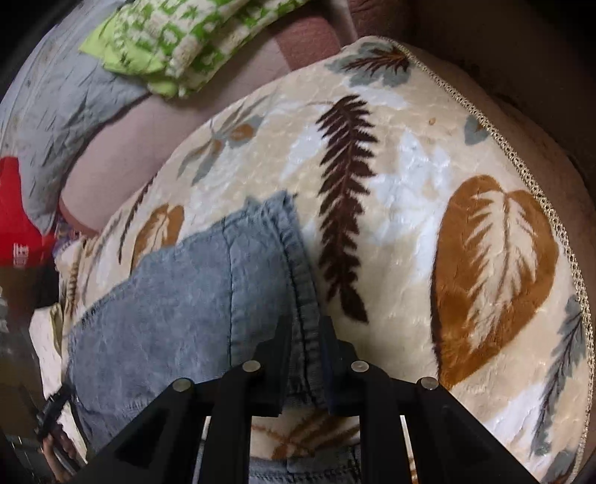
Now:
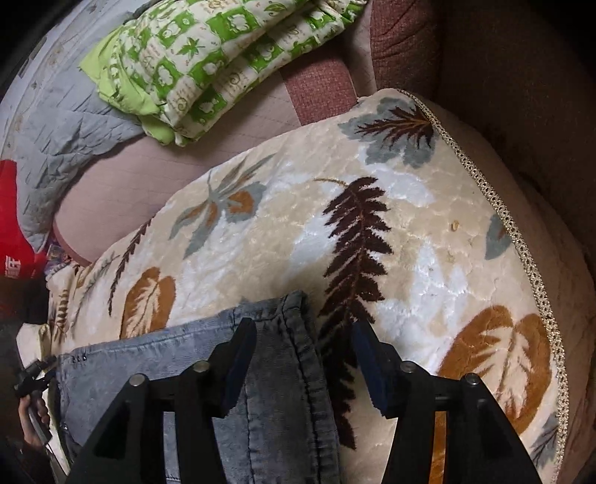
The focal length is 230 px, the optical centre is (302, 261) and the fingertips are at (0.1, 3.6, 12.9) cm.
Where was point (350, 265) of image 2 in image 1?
[342, 154]
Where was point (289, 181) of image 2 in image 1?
[284, 108]
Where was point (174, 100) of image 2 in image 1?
[179, 54]
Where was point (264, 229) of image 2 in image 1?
[264, 143]
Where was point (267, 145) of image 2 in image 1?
[262, 90]
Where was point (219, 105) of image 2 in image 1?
[218, 57]
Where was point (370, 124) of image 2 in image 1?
[352, 62]
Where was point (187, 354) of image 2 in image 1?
[184, 267]
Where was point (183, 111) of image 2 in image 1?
[187, 63]
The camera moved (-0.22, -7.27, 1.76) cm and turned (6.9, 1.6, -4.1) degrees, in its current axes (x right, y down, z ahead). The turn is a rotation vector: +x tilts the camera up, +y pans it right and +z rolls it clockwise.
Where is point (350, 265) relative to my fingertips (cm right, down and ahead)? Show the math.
Same point in image 1: (342, 154)
Lens distortion: too large to triangulate
Estimated depth: about 18.0 cm
Right of the camera = (x - centre x) * depth / focal length = (350 - 302) * 18.0 / 230 = 3.8 cm
Down from the camera = (y - centre y) * depth / focal length = (265 - 261) * 18.0 / 230 = 0.3 cm
Offset = (right, down, depth) - fingertips = (3.8, 0.3, 18.0) - (0.1, 3.6, 12.9) = (3.7, -3.3, 5.1) cm
Would the fingertips close on that exact spot? no
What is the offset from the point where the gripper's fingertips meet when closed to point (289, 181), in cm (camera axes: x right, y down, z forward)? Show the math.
Same point in image 1: (284, 108)
Lens distortion: too large to triangulate
Estimated depth: about 24.2 cm
Right of the camera: about -1.4 cm
Down from the camera: about -8.8 cm
Offset = (right, down, depth) - fingertips = (-1.4, -8.8, 24.2) - (0.1, 3.6, 12.9) = (-1.5, -12.4, 11.3) cm
Would the fingertips close on that exact spot? no
